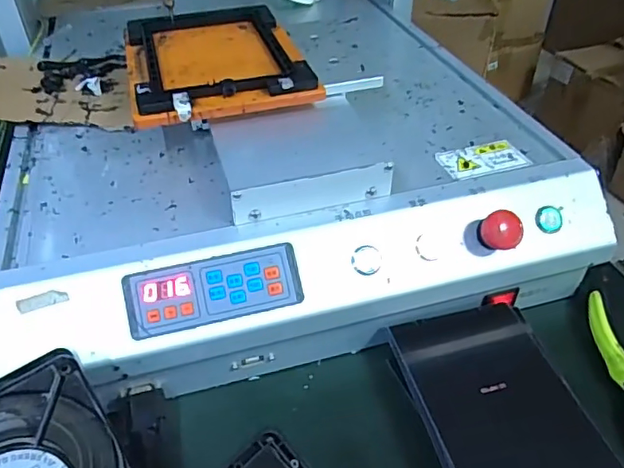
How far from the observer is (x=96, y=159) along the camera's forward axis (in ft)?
1.455

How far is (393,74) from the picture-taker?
0.558m

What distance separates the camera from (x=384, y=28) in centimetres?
66.3

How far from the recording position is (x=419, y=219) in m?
0.395

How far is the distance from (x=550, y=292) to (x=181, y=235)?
1.026 ft

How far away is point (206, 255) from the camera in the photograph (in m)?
0.364

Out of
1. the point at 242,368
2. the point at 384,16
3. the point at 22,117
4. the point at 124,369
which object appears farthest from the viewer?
the point at 384,16

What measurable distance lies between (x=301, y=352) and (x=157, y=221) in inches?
5.95

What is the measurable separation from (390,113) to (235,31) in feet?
0.574

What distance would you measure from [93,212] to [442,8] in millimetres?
1338

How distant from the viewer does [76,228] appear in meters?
0.379

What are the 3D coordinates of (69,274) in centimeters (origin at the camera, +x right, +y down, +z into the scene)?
(-15.9, 2.6, 34.5)

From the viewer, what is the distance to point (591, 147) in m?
1.879

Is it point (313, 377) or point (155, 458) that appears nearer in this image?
point (155, 458)

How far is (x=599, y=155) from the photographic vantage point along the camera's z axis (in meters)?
1.869

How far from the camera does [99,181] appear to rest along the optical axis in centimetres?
42.2

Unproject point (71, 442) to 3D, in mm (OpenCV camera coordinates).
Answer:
(-152, 131, 332)

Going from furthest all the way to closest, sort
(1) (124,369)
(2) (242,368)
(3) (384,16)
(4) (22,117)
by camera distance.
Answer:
(3) (384,16) > (4) (22,117) > (2) (242,368) > (1) (124,369)

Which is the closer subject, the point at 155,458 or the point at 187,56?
the point at 155,458

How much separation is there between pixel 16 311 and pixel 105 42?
423mm

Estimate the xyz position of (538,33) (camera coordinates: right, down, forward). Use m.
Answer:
(0.873, -0.777, 2.091)

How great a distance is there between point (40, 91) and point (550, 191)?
0.475m

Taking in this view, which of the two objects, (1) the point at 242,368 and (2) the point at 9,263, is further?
(1) the point at 242,368
